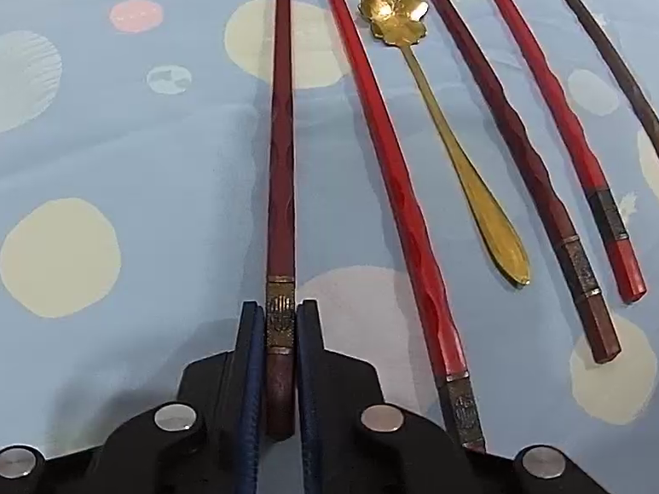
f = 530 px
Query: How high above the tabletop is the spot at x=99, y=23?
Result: 0.000 metres.
